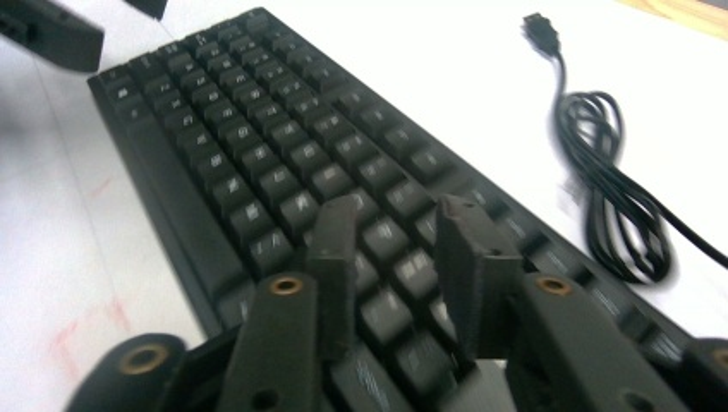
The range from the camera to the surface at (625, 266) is 0.148 m.
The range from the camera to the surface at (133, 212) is 0.185 m.
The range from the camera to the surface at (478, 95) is 0.229 m.
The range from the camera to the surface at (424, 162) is 0.165 m.
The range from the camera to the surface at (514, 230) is 0.142 m.
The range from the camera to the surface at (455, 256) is 0.085 m.
